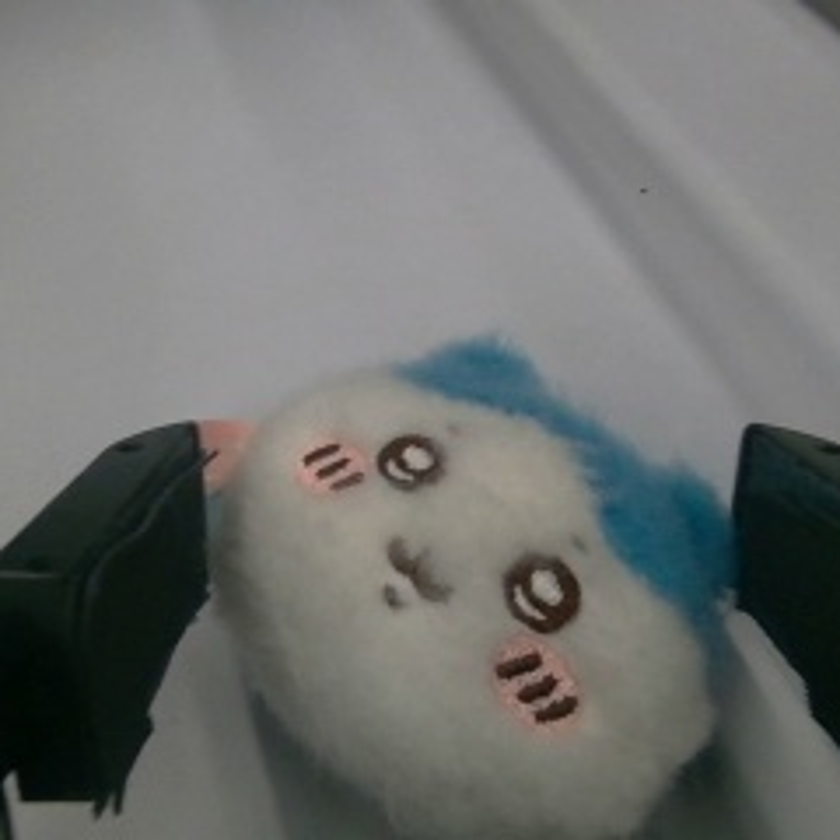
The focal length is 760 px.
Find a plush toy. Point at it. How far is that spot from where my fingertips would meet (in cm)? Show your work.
Where the fingertips would meet: at (461, 463), depth ≈ 11.2 cm
Plush toy: at (470, 568), depth ≈ 8.1 cm
Forward = object depth − fingertip depth = 8.1 − 11.2 = -3.1 cm
Right of the fingertips ≈ -0.1 cm
Down from the fingertips ≈ 0.9 cm
Distance = √(forward² + right² + down²) = √((-3.1)² + (-0.1)² + 0.9²) = 3.2 cm
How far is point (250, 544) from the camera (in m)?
0.09
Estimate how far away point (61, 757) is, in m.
0.06
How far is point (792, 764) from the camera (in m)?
0.10
